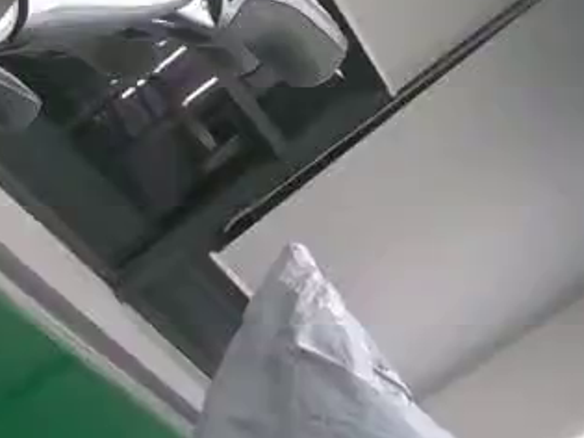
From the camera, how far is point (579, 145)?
3191 millimetres

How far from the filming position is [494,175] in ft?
10.38

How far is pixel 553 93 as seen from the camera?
308.4cm

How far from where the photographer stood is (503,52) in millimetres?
2981
